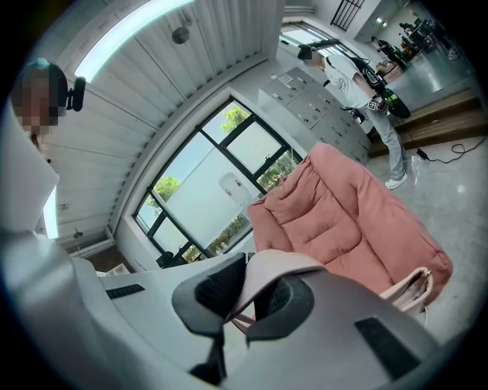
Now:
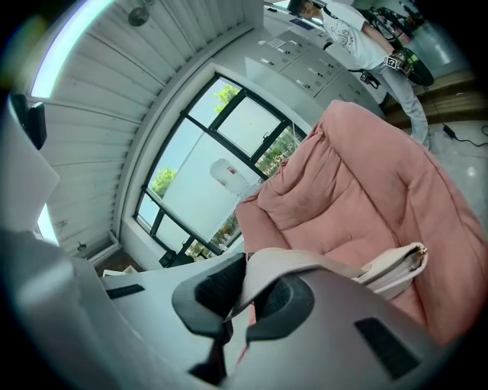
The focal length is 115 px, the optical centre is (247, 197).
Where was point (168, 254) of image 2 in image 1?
[165, 255]
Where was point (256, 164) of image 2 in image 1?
[257, 181]
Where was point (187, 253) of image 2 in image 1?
[184, 256]
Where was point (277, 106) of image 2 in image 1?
[280, 132]
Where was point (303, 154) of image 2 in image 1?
[297, 173]
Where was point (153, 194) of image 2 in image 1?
[158, 196]
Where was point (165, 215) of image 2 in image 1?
[167, 218]
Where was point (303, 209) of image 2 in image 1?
[295, 208]
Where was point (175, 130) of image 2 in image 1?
[188, 141]
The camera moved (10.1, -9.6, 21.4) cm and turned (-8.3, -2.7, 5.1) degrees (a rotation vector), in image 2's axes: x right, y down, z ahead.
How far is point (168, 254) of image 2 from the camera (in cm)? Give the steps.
Match in image 1: (165, 255)
Lens distortion: too large to triangulate
Depth ≈ 168.0 cm
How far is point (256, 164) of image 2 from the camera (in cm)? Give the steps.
Match in image 1: (257, 181)
Lens distortion: small
With the camera's turn undone = (257, 181) rotated by (8.3, 2.7, -5.1) degrees = (261, 162)
Shift in x = 261 - 256 = 5 px, too small to triangulate
Depth ≈ 181.4 cm
